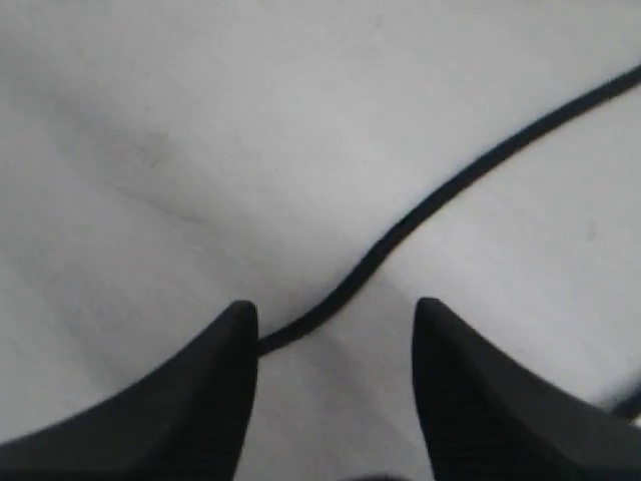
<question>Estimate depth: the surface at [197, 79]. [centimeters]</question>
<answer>Maybe 21.5 cm.</answer>
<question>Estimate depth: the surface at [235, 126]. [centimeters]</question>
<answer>Maybe 21.0 cm.</answer>
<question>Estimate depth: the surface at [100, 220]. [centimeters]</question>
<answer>Maybe 21.1 cm.</answer>
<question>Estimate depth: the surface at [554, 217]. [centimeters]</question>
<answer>Maybe 18.9 cm.</answer>
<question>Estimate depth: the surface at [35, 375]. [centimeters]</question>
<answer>Maybe 20.5 cm.</answer>
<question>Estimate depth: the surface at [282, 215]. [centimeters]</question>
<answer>Maybe 20.2 cm.</answer>
